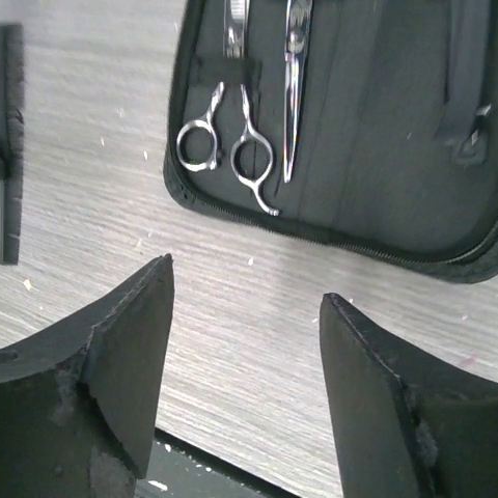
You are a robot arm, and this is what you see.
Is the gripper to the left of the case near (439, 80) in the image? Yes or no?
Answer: yes
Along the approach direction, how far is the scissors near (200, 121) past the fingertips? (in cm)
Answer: 14.0cm
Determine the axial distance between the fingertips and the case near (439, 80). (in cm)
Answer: 12.0cm
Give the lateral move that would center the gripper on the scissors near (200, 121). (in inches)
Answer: left 1.0in
